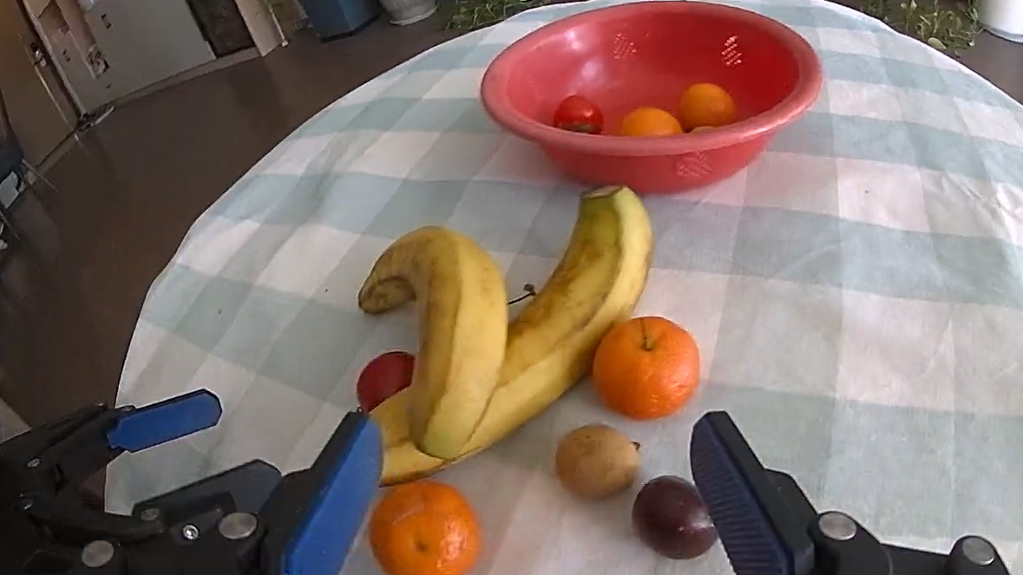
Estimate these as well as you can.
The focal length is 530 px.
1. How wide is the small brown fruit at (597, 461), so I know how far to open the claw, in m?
0.029m
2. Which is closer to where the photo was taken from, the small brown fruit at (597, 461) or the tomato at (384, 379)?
The small brown fruit
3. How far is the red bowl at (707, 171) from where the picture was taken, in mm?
245mm
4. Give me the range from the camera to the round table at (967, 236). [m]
0.204m
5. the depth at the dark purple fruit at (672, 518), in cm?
14.3cm
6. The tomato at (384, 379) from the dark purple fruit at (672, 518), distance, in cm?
12.1cm
